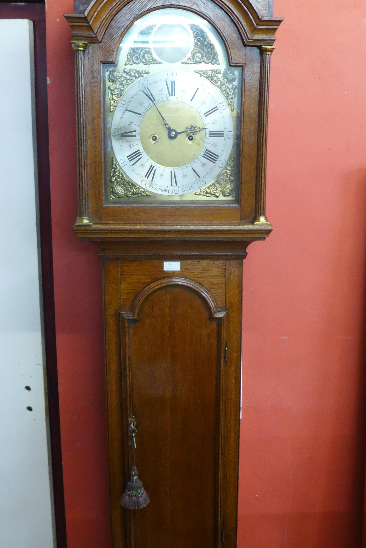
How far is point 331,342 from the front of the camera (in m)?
1.70

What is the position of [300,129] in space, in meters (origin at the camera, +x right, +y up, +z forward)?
(0.35, 0.44, 1.63)

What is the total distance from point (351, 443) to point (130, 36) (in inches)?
55.2

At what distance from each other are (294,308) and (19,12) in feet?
4.11

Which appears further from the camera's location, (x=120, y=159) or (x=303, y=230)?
(x=303, y=230)

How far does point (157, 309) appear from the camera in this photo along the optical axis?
1419mm

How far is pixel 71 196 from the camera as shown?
5.29 feet

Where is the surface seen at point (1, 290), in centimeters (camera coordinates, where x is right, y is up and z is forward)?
(-59, -6, 170)

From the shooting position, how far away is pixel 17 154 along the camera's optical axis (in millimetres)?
1646

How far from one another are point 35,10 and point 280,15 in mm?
739

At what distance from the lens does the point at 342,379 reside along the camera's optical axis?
67.5 inches

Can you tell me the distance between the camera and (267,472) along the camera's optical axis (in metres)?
1.73

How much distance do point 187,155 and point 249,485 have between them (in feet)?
3.58

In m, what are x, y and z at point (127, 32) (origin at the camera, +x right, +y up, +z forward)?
(-0.14, 0.60, 1.34)

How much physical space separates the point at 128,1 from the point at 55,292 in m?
0.84

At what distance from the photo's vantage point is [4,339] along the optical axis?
5.62ft

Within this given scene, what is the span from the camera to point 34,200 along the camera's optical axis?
166cm

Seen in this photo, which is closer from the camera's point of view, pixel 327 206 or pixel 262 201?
pixel 262 201

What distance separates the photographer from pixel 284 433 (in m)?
1.72

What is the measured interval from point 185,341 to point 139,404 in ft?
0.73
